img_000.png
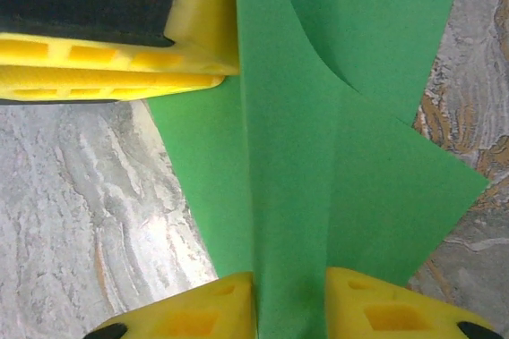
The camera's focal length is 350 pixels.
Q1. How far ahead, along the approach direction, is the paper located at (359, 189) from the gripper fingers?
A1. About 0.6 in.

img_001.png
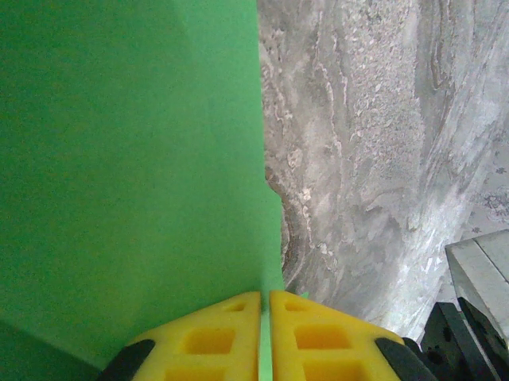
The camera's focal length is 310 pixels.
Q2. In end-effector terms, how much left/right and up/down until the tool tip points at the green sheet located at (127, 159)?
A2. Needs 0.9 in left and 2.1 in up to point at the green sheet located at (127, 159).

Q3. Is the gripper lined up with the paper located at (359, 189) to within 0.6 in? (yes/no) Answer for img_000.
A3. no

